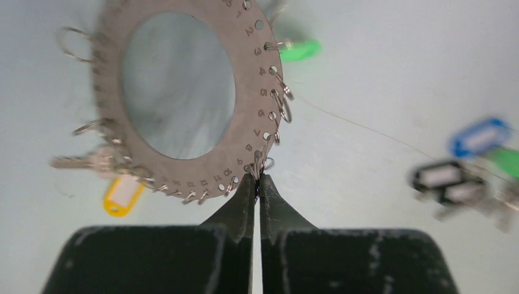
Operator: When the green tag at (505, 157) is pulled away from the silver key at (98, 162), which side of the green tag at (505, 157) goes first, left or right?
Robot: right
Operator: If this photo were printed on thin paper and viewed through the back against a light, would the silver key at (98, 162) appear to the left or right of the green tag at (505, 157)?
Robot: right
